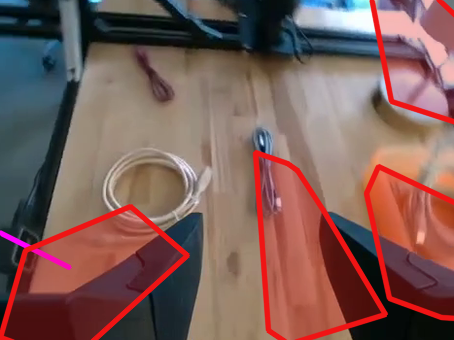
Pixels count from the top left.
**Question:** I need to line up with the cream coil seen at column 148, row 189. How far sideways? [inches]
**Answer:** left 5.6 in

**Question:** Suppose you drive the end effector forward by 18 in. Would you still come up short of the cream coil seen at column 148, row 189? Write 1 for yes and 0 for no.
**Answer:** 0

